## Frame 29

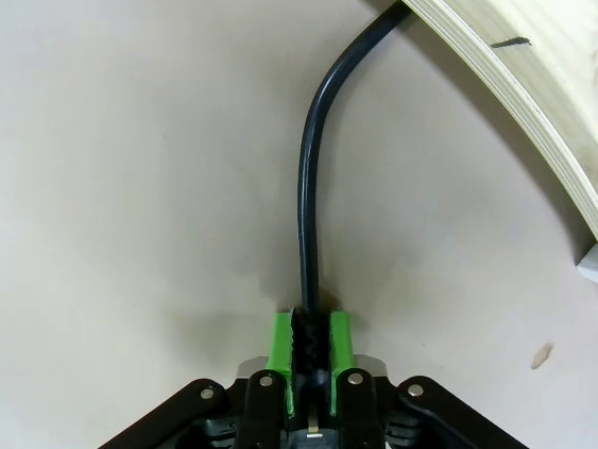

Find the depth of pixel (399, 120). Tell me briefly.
Depth: 13.4 cm.
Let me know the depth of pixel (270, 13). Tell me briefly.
The depth is 12.3 cm.
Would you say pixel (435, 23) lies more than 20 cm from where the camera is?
no
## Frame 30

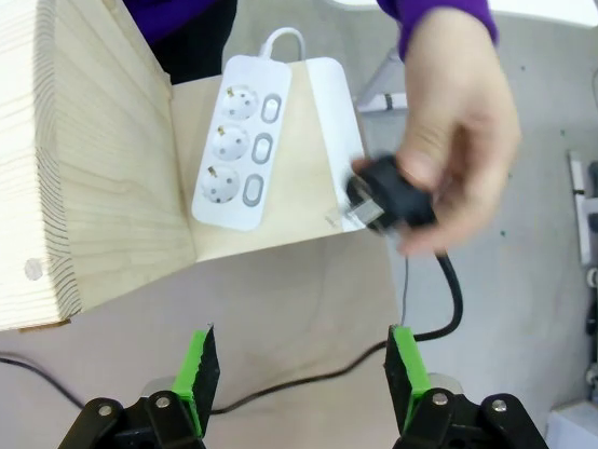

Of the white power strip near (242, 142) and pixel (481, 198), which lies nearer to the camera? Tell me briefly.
Should be pixel (481, 198).
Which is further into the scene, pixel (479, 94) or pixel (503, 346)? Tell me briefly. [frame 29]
Probably pixel (503, 346).
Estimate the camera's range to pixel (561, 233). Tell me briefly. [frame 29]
Around 14.6 cm.
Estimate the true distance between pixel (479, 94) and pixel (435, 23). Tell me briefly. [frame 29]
The distance is about 5.5 cm.
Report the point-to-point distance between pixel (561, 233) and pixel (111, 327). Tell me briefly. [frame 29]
Approximately 21.2 cm.
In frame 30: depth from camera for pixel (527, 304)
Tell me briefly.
I'd say 144.9 cm.
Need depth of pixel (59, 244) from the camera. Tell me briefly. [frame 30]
12.6 cm from the camera.
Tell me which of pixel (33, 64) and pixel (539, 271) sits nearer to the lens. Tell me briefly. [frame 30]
Pixel (33, 64) sits closer.
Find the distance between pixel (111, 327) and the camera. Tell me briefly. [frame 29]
Estimated at 16.3 cm.
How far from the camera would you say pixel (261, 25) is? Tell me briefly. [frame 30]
Close to 137.2 cm.
